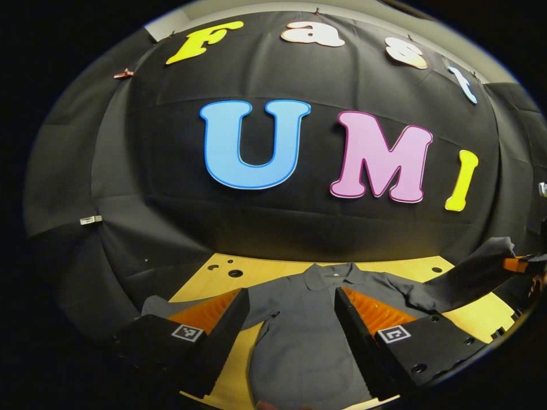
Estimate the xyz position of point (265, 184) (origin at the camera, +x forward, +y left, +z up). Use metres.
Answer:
(0.556, 0.026, 0.071)

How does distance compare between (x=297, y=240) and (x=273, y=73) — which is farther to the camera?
(x=297, y=240)

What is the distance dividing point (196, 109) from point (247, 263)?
656 millimetres

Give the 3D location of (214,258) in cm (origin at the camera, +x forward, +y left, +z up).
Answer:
(69.0, 24.6, -24.3)

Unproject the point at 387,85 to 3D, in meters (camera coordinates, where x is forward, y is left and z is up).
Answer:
(0.400, -0.368, 0.474)

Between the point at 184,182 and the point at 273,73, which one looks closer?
the point at 273,73

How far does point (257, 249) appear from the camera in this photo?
68.8 centimetres

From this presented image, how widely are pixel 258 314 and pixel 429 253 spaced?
31.42 inches

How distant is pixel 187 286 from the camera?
19.12 inches

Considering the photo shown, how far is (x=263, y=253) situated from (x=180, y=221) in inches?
13.94

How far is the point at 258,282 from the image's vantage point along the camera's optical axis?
547mm

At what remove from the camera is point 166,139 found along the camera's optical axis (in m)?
0.517

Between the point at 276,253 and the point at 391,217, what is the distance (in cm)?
46.7

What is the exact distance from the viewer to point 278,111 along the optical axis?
47.5 cm

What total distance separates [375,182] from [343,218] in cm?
17.9

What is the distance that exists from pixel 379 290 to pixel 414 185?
1.426 feet

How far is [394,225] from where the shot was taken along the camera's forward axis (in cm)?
57.2

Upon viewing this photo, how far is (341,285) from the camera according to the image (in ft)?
1.710

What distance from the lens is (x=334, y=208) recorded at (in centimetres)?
57.6

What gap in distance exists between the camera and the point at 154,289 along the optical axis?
57.2cm

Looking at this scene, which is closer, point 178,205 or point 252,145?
point 252,145
